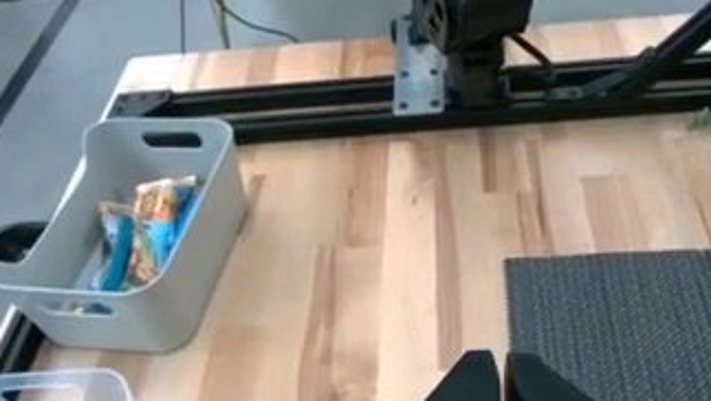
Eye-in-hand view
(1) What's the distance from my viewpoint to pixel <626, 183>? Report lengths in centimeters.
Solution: 61.1 cm
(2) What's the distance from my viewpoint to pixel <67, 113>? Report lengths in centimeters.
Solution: 241.2 cm
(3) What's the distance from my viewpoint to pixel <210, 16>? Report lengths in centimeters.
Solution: 274.6 cm
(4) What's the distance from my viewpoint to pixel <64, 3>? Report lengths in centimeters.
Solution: 299.9 cm
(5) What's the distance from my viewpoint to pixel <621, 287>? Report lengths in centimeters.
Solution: 53.0 cm
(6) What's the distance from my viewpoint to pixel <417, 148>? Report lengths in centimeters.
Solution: 69.1 cm
